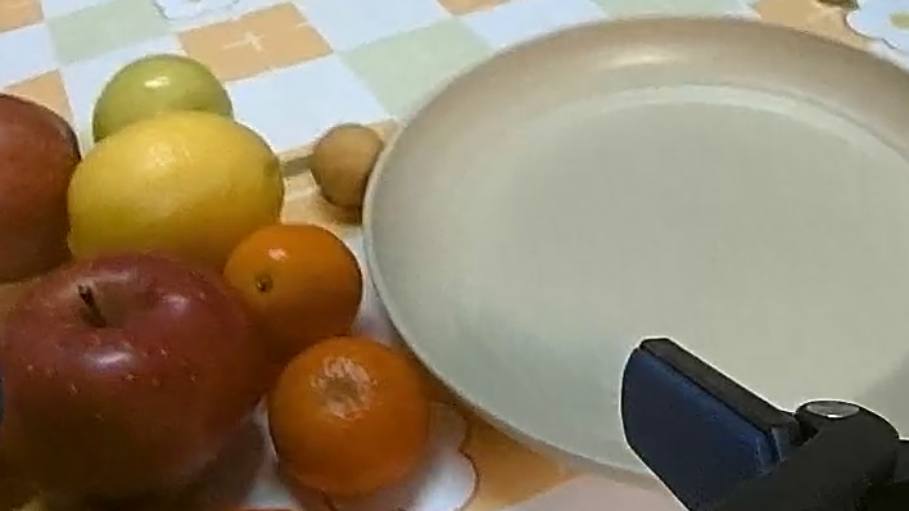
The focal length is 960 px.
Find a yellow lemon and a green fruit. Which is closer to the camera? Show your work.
Yellow lemon: at (180, 186), depth ≈ 26.1 cm
Green fruit: at (145, 87), depth ≈ 31.4 cm
Comparison: 26.1 < 31.4
Closer to the camera: yellow lemon
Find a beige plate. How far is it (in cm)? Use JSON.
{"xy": [765, 198], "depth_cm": 27.6}
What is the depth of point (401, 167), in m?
0.29
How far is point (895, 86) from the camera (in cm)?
27.7
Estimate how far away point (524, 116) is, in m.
0.32
